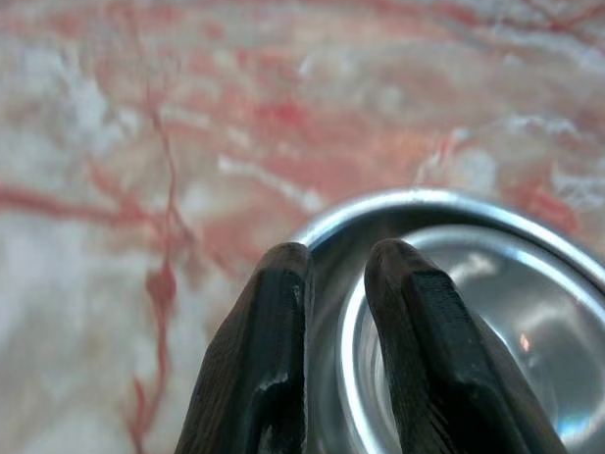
Query: How far from the camera would you say the spot at x=571, y=11 is (centimeters)? Round it. Just the number.
Result: 48
Query: what is distance of the spot at x=357, y=227 to the camera
I need it in centimeters. Round it. Just the number.
Result: 18
Query: From the camera's viewpoint, is the spot at x=197, y=291 closer in than the spot at x=516, y=145? Yes or no?
Result: Yes
Query: At what distance from the camera does the spot at x=462, y=32 appear (centimeters)? Round it. Just the number.
Result: 40
Query: Give the depth of the spot at x=104, y=298 relative to the camera. I need it in centimeters. Round it. Just the number.
Result: 19
Query: Measure the straight-line distance from the spot at x=104, y=298 to the spot at x=571, y=11. I need it in centimeters. Round it. Just the number.
Result: 58
